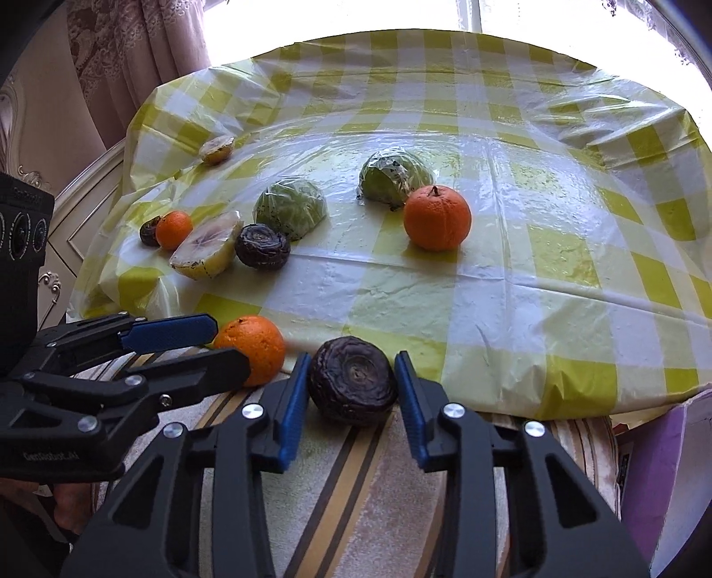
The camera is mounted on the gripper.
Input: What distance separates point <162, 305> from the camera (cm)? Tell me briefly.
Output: 17.8 cm from the camera.
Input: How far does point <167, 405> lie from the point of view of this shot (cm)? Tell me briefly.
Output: Close to 7.4 cm.
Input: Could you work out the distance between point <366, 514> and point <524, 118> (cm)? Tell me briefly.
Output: Around 51.8 cm.
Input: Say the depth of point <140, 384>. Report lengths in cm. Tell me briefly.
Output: Somewhere near 6.8 cm.
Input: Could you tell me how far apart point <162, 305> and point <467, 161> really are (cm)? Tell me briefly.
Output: Around 31.5 cm.
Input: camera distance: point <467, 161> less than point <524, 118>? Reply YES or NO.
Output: YES
